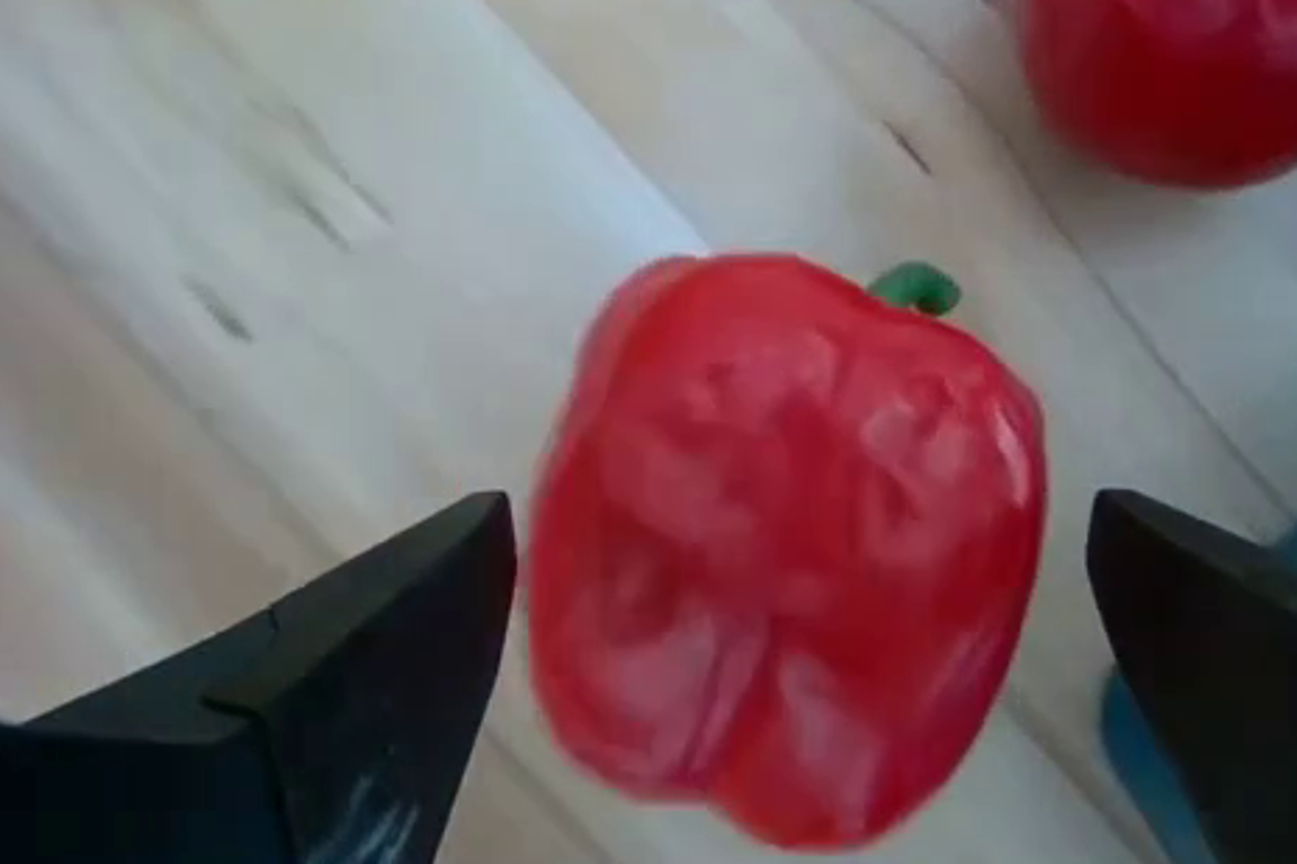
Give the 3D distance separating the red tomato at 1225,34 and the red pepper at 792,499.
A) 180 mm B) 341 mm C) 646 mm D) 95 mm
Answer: D
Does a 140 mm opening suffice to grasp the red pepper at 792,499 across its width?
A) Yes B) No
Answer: A
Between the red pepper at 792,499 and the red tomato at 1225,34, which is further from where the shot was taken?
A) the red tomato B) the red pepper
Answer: A
